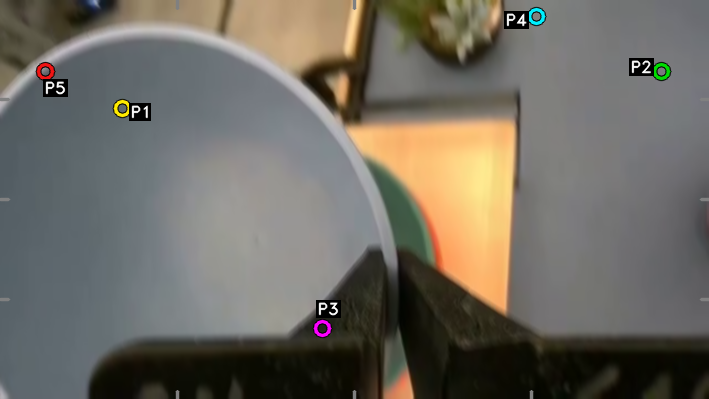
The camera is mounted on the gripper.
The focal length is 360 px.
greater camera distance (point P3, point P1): point P1
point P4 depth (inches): 17
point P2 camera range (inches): 14
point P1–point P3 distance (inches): 4
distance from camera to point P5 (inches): 4
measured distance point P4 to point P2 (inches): 6
